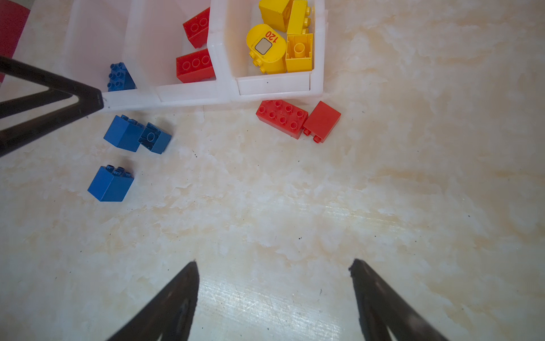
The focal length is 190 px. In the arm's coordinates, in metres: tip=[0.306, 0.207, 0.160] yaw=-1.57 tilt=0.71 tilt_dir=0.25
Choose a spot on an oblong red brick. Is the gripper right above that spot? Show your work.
Oblong red brick: at (281, 118)
Spot straight below the gripper: (299, 238)
Offset right in the image: about -0.018 m
Offset up in the image: about 0.140 m
Image right, in the arm's axes = (cos(yaw), sin(yaw)) = (cos(-1.57), sin(-1.57)) = (0.001, -1.000)
Image up, in the arm's axes = (-sin(yaw), cos(yaw)) = (1.000, 0.001)
Move = offset right * image right + offset up * image up = -0.018 * (0.001, -1.000) + 0.140 * (1.000, 0.001) = (0.140, 0.018) m
New position = tip + move = (0.306, 0.207) + (0.140, 0.018) = (0.446, 0.225) m
Length of the move = sqrt(0.140^2 + 0.018^2) = 0.141 m
Lined up (within 0.02 m)? 0.141 >= 0.02, so no
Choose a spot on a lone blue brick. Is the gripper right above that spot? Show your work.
Lone blue brick: at (111, 184)
Spot straight below the gripper: (299, 238)
Offset right in the image: about -0.266 m
Offset up in the image: about 0.062 m
Image right, in the arm's axes = (cos(yaw), sin(yaw)) = (cos(-1.57), sin(-1.57)) = (0.001, -1.000)
Image up, in the arm's axes = (-sin(yaw), cos(yaw)) = (1.000, 0.001)
Move = offset right * image right + offset up * image up = -0.266 * (0.001, -1.000) + 0.062 * (1.000, 0.001) = (0.062, 0.266) m
New position = tip + move = (0.306, 0.207) + (0.062, 0.266) = (0.368, 0.473) m
Length of the move = sqrt(0.062^2 + 0.266^2) = 0.273 m
Lined up (within 0.02 m)? 0.273 >= 0.02, so no
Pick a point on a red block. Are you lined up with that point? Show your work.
Red block: at (321, 121)
Spot straight below the gripper: (299, 238)
Offset right in the image: about 0.032 m
Offset up in the image: about 0.134 m
Image right, in the arm's axes = (cos(yaw), sin(yaw)) = (cos(-1.57), sin(-1.57)) = (0.001, -1.000)
Image up, in the arm's axes = (-sin(yaw), cos(yaw)) = (1.000, 0.001)
Move = offset right * image right + offset up * image up = 0.032 * (0.001, -1.000) + 0.134 * (1.000, 0.001) = (0.134, -0.032) m
New position = tip + move = (0.306, 0.207) + (0.134, -0.032) = (0.440, 0.175) m
Length of the move = sqrt(0.134^2 + (-0.032)^2) = 0.138 m
Lined up (within 0.02 m)? 0.138 >= 0.02, so no
